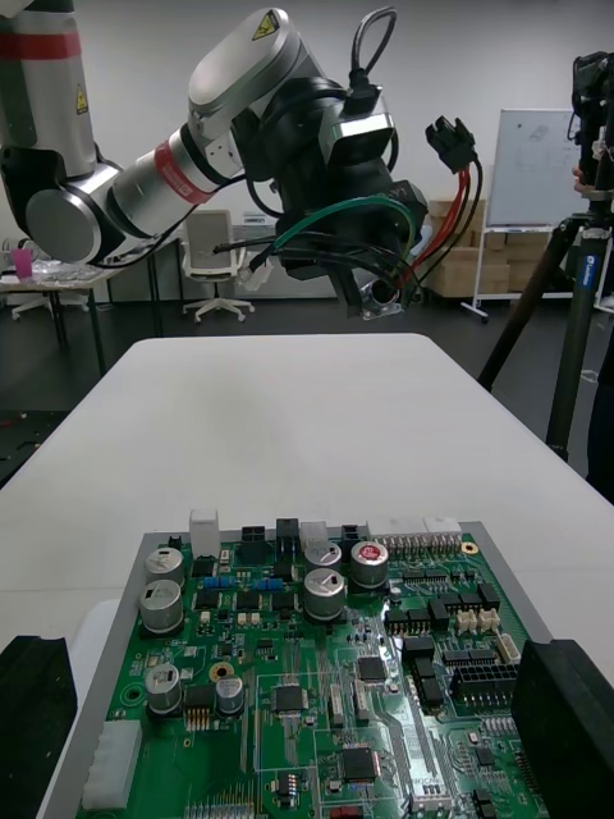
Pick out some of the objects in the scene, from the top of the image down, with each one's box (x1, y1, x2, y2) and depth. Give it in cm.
1. black tripod: [478, 52, 614, 461], 94.7 cm
2. whiteboard: [487, 110, 586, 227], 429.2 cm
3. white office chair: [183, 209, 255, 322], 436.6 cm
4. brown cardboard box: [472, 230, 507, 251], 456.9 cm
5. brown cardboard box: [507, 233, 550, 250], 457.7 cm
6. pink cup: [12, 248, 32, 280], 253.3 cm
7. brown cardboard box: [509, 262, 536, 292], 469.0 cm
8. brown cardboard box: [427, 264, 509, 298], 468.1 cm
9. white office chair: [12, 293, 90, 321], 456.2 cm

